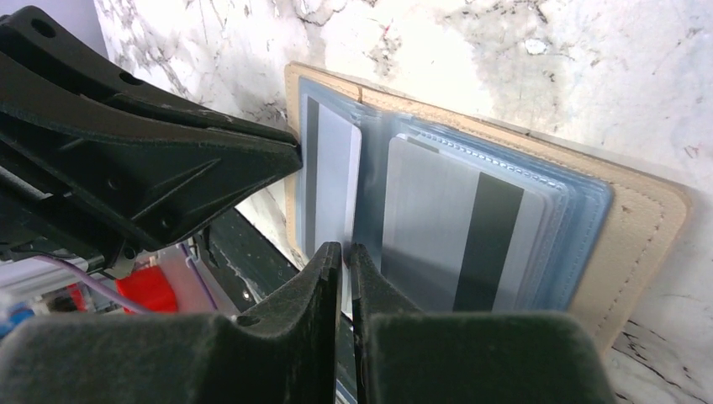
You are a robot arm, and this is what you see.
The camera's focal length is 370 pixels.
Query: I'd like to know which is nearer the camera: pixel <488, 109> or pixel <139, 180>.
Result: pixel <488, 109>
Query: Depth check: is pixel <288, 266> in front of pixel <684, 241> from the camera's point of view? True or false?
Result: false
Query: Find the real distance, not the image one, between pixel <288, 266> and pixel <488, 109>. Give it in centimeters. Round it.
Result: 18 cm
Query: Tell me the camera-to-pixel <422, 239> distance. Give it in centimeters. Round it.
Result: 13 cm
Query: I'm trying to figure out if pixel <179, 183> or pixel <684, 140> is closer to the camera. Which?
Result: pixel <684, 140>
